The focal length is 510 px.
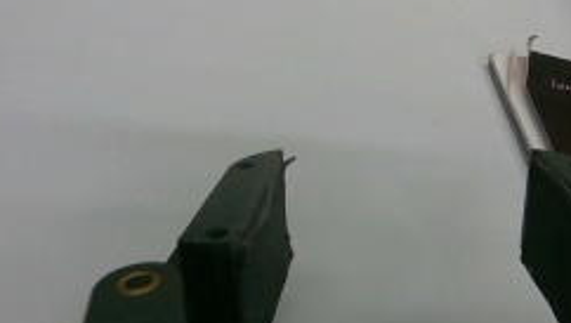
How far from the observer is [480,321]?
0.398ft

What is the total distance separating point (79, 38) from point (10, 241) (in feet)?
0.23

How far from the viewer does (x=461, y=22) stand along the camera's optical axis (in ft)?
0.67

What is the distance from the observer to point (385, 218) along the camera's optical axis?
0.450 ft

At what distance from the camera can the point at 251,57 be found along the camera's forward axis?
0.17 meters

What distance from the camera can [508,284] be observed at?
129 mm

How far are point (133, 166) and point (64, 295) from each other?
0.117ft

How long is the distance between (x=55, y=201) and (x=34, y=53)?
0.05 meters

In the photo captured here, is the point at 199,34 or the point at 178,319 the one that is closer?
the point at 178,319

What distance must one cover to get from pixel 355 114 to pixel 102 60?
77 mm

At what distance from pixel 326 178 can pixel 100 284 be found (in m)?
0.08

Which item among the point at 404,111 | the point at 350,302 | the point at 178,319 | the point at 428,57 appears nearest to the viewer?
the point at 178,319

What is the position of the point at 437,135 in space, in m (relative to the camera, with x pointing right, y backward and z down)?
(0.049, -0.160, -0.008)

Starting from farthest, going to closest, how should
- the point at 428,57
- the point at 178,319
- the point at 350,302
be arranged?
the point at 428,57, the point at 350,302, the point at 178,319

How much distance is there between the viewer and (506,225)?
0.14 metres

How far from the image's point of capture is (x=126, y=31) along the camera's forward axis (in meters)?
0.17

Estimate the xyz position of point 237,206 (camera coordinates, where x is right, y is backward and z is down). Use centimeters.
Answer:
(-0.7, -7.9, 0.7)

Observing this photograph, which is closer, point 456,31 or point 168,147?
point 168,147

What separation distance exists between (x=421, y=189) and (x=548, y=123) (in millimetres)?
56

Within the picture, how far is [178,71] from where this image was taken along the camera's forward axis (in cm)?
16.1

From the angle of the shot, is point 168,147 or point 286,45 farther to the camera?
point 286,45

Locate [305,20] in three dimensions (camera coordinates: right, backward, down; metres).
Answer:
(0.008, -0.188, -0.052)

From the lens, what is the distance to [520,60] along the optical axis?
184mm
